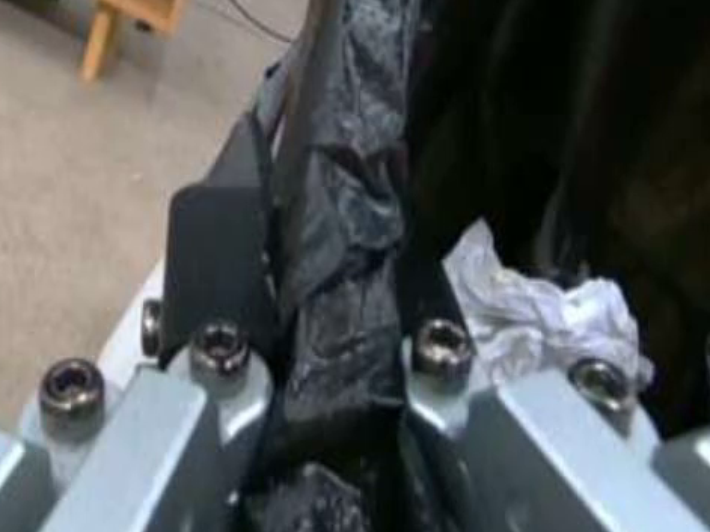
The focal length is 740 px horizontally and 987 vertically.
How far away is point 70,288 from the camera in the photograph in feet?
3.18

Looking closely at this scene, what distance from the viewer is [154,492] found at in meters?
0.07

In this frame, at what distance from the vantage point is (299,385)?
9.5 centimetres

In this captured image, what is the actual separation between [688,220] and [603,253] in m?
0.02

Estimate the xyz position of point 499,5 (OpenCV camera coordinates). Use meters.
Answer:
(0.035, -0.048, 0.185)

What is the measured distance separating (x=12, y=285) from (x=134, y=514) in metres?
0.94

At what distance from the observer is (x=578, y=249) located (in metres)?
0.24

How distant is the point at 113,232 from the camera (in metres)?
1.12

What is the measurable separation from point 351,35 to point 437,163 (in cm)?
10.0

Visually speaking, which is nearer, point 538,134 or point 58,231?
point 538,134

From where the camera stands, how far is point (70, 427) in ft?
0.28

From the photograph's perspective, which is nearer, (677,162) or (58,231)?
(677,162)

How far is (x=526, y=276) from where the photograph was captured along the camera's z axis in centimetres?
23.9

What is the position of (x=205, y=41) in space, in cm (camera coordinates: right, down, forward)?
(-41.7, -47.5, 199.9)

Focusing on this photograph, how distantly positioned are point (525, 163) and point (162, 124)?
134.7cm

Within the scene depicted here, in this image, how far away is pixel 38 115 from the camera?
4.084ft

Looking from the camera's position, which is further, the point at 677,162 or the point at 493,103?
the point at 677,162

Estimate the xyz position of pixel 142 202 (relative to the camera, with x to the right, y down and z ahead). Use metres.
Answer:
(-0.365, -0.081, 1.225)

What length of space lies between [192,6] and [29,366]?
4.878ft

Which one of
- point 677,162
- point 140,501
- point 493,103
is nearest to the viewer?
point 140,501

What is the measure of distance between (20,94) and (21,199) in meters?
0.29

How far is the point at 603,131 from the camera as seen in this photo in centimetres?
21.9

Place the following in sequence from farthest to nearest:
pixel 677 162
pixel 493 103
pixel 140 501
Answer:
pixel 677 162
pixel 493 103
pixel 140 501
